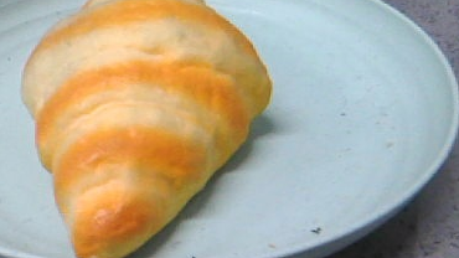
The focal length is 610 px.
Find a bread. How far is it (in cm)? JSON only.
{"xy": [144, 88], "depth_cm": 18.2}
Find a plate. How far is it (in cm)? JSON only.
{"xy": [356, 129], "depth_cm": 22.6}
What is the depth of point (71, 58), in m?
0.19
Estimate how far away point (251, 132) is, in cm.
22.8
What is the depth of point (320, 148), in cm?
21.8
